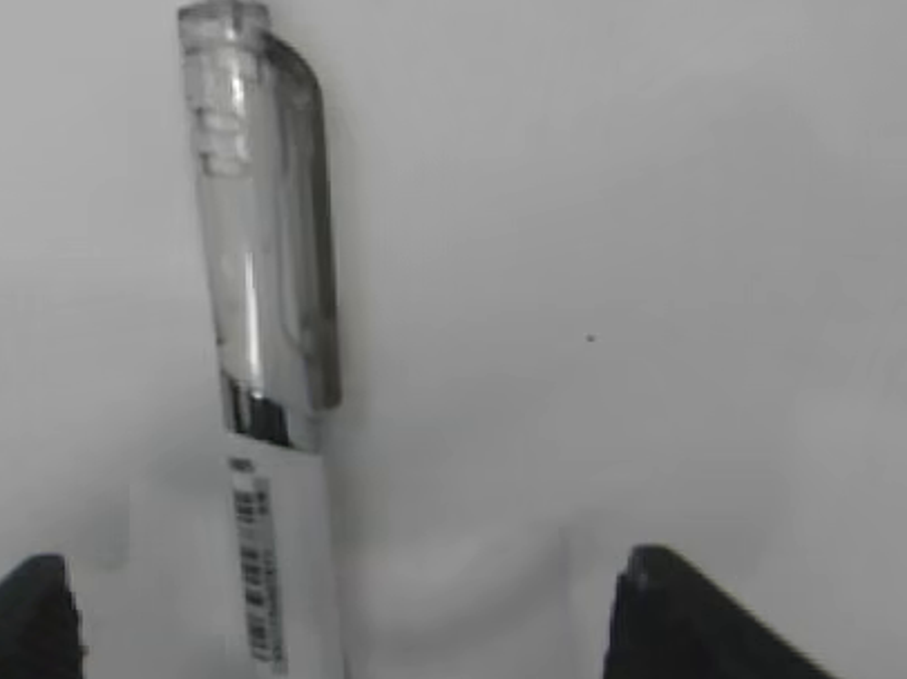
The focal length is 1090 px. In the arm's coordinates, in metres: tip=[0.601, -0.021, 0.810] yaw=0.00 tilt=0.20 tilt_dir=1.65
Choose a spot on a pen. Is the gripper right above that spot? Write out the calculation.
Pen: at (251, 92)
Spot straight below the gripper: (338, 537)
Gap right in the image ≈ -0.010 m
Gap up in the image ≈ 0.053 m
Image right, in the arm's axes = (cos(yaw), sin(yaw)) = (cos(0.00), sin(0.00)) = (1.000, 0.000)
Image up, in the arm's axes = (-sin(yaw), cos(yaw)) = (0.000, 1.000)
Move = gap right · image right + gap up · image up = -0.010 · (1.000, 0.000) + 0.053 · (0.000, 1.000) = (-0.010, 0.053) m
Target = tip + move = (0.601, -0.021) + (-0.010, 0.053) = (0.591, 0.032) m
Length of the move = √((-0.010)² + 0.053²) = 0.054 m
Lined up (within 0.02 m)? 0.054 ≥ 0.02, so no
